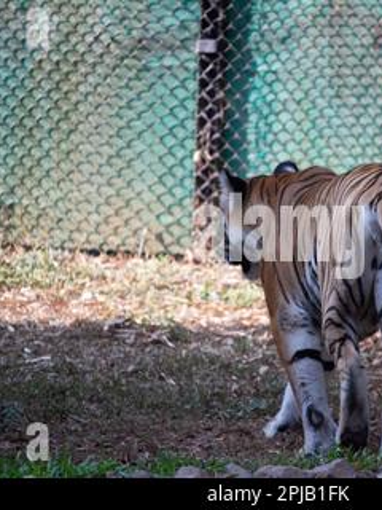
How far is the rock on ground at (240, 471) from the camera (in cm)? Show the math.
Endpoints: (224, 469), (251, 472)
Physical size ≈ 9.8 cm
Size in the image = √((251 - 224)² + (472 - 469)²) = 27 px
Focal length ≈ 2710 px
Distance from the camera = focal length × physical size / size in the image = 2710 × 9.8 / 27 = 983.6 cm
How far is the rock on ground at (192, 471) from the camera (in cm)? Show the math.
Endpoints: (173, 474), (211, 474)
Physical size ≈ 12.8 cm
Size in the image = 211 - 173 = 38 px
Distance from the camera = focal length × physical size / size in the image = 2710 × 12.8 / 38 = 912.8 cm
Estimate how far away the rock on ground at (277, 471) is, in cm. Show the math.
Endpoints: (253, 472), (307, 474)
Physical size ≈ 18.7 cm
Size in the image = √((307 - 253)² + (474 - 472)²) = 54 px
Distance from the camera = focal length × physical size / size in the image = 2710 × 18.7 / 54 = 938.5 cm
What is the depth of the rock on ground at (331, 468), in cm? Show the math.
Endpoints: (310, 471), (357, 471)
Physical size ≈ 15.8 cm
Size in the image = 357 - 310 = 47 px
Distance from the camera = focal length × physical size / size in the image = 2710 × 15.8 / 47 = 911.0 cm
